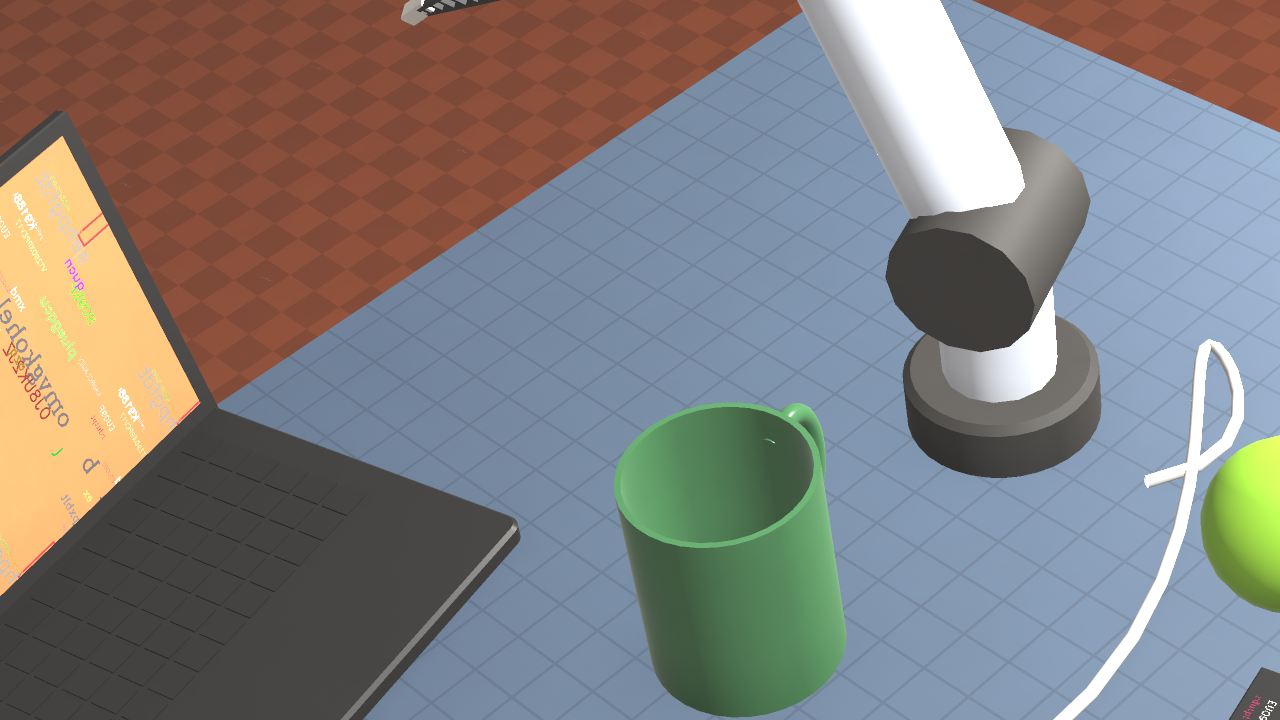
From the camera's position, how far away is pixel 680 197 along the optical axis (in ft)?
4.86

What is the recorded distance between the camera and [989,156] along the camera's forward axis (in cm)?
118.9

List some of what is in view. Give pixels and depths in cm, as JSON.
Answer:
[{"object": "mug", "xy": [744, 592], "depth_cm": 113.4}]

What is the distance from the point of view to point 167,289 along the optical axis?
9.214ft

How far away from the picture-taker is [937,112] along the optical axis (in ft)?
3.84

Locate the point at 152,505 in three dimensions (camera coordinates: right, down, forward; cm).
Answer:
(-24.6, 7.3, 133.5)

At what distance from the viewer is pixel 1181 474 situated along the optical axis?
49.33 inches

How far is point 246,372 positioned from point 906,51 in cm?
161.9

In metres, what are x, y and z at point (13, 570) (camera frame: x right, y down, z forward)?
(-0.307, 0.103, 1.296)

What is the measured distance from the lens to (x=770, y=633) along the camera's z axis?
115.4 cm

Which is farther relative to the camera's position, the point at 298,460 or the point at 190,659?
the point at 298,460

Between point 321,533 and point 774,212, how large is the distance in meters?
0.33

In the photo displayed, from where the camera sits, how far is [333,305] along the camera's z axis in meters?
2.74

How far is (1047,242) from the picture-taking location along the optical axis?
3.950 feet

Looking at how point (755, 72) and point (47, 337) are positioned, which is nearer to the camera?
point (47, 337)

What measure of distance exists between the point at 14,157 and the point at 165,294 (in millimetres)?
1548

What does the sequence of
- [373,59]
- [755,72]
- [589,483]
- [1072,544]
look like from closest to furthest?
[1072,544] < [589,483] < [755,72] < [373,59]

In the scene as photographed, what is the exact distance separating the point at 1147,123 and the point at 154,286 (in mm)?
550
